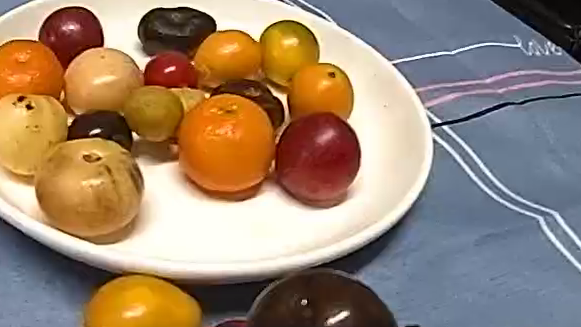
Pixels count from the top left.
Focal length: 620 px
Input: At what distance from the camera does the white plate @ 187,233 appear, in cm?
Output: 26.5
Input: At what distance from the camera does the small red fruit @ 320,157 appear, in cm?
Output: 27.9
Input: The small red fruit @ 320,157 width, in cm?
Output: 3.9
